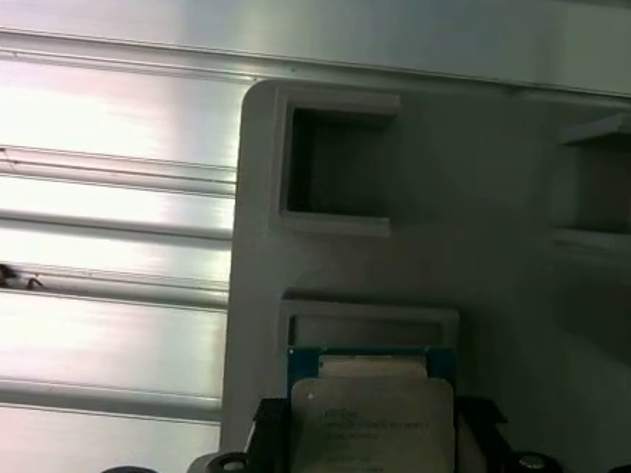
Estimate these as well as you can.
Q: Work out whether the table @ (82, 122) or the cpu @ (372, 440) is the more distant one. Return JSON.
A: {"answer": "table"}
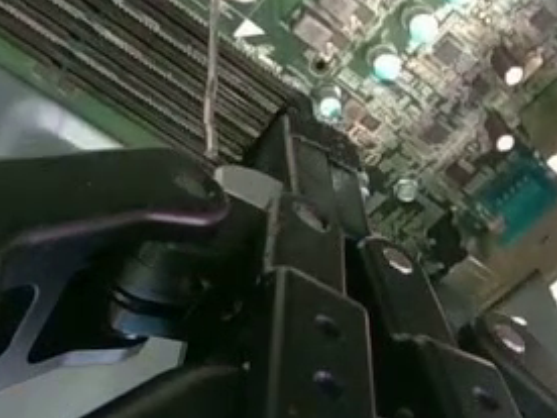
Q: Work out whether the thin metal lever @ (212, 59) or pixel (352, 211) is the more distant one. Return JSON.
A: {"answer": "thin metal lever @ (212, 59)"}
